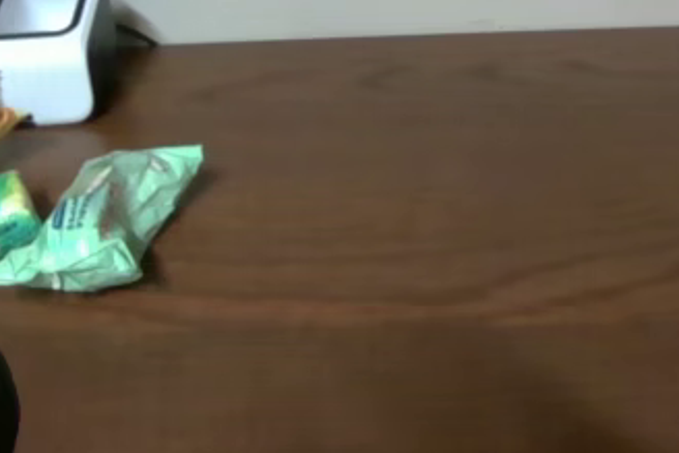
### how far do I still have to push forward to be even with the white barcode scanner
Report lengths in cm. Reply in plain English.
Approx. 37.8 centimetres.

### Which side would I find the white barcode scanner on relative to my fingers, left or right? Reply in plain English.
Left, as far as I can tell.

